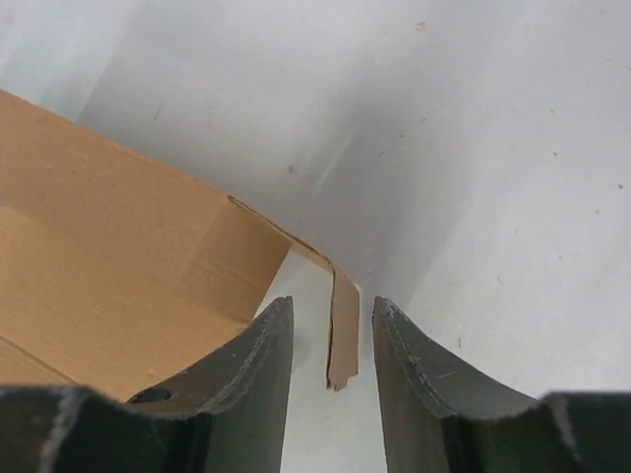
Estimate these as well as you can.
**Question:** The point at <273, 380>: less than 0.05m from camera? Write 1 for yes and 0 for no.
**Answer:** 0

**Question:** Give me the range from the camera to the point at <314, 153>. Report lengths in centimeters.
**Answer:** roughly 30cm

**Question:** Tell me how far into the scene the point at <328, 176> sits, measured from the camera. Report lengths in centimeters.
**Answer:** roughly 29cm

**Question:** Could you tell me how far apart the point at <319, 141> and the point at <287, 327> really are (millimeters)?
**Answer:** roughly 192mm

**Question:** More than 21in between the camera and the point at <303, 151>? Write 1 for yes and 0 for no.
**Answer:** 0

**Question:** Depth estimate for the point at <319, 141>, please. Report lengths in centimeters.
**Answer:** roughly 30cm

